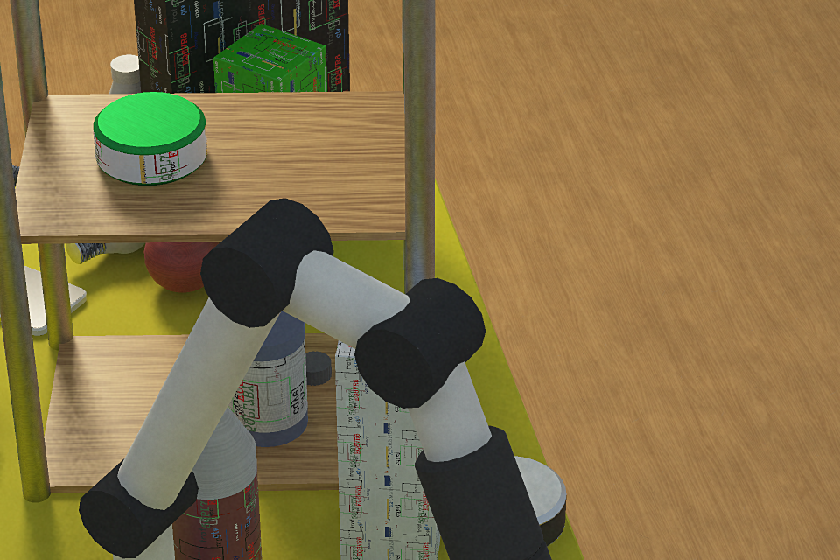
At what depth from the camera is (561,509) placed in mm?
1917

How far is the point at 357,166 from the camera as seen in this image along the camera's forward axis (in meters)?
1.907

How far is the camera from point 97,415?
2047mm

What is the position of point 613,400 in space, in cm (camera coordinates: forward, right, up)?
(315.2, 24.3, -15.1)

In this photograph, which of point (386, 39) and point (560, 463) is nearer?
point (560, 463)

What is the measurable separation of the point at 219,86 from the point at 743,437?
116.9cm

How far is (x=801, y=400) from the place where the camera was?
315.1cm

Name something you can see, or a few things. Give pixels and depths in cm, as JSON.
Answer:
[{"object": "cap", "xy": [318, 368], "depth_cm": 207.3}]

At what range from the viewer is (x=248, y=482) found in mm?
1808

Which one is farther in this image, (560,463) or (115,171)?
(560,463)

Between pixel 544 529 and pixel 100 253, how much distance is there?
53.2 cm

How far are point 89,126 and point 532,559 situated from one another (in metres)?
0.603

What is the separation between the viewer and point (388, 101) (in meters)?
1.981

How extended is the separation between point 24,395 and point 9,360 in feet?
0.106

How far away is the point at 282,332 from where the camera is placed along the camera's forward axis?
1.958 m

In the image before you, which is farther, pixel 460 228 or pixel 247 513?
pixel 460 228

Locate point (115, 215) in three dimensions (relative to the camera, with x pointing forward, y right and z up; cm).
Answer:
(185.5, -22.5, 4.7)

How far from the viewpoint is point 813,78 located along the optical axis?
12.379 feet
